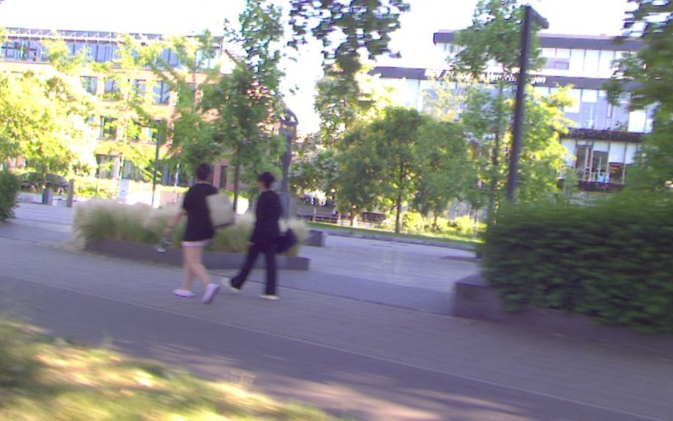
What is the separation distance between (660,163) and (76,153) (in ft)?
113

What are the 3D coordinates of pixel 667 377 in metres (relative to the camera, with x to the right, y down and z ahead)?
(3.13, 1.52, 6.83)

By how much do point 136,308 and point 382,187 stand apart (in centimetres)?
2327

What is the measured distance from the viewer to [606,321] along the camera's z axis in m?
8.31

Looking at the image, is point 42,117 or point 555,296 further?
point 42,117

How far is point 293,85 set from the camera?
2075cm

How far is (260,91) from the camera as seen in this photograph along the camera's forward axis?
20.0 meters

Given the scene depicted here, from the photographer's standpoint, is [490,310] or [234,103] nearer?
[490,310]

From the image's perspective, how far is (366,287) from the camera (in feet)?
40.0

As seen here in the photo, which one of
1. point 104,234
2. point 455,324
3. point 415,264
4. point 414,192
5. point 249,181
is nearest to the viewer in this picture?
point 455,324

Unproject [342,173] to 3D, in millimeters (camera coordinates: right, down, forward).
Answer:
(326, -1552, 32500)

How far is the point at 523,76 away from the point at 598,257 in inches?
170

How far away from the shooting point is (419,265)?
1795cm

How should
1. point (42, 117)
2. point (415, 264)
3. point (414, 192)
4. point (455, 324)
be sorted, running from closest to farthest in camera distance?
point (455, 324), point (415, 264), point (414, 192), point (42, 117)

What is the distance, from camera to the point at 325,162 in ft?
119

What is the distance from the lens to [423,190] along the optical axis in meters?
31.4

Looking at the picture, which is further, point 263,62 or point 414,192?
point 414,192

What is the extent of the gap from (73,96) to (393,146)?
22895 millimetres

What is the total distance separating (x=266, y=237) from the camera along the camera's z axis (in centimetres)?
949

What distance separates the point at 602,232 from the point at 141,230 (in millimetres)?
7864

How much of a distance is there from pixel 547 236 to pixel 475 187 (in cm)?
1203

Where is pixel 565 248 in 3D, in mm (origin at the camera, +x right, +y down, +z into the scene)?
(2716, 428, 8652)

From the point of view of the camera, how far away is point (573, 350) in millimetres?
7923
